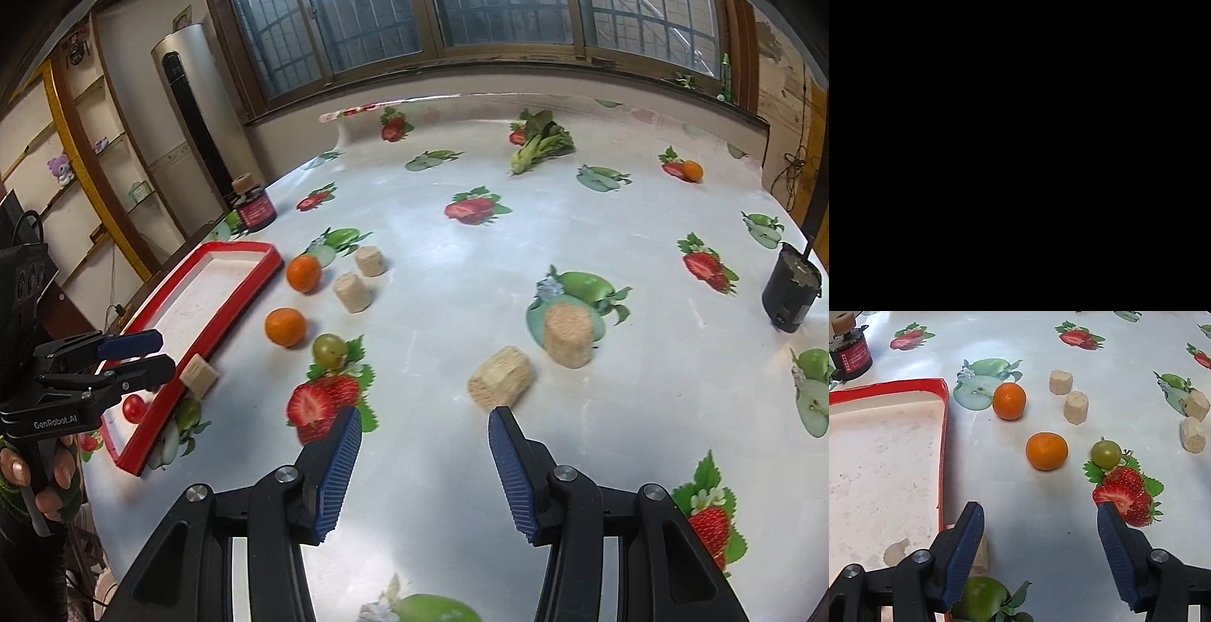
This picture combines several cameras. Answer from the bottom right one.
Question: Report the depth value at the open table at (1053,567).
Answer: 18.1 cm

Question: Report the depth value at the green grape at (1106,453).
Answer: 21.3 cm

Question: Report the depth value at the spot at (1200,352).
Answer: 37.3 cm

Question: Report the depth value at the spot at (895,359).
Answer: 30.8 cm

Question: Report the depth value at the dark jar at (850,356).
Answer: 25.8 cm

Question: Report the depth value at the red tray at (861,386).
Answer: 23.0 cm

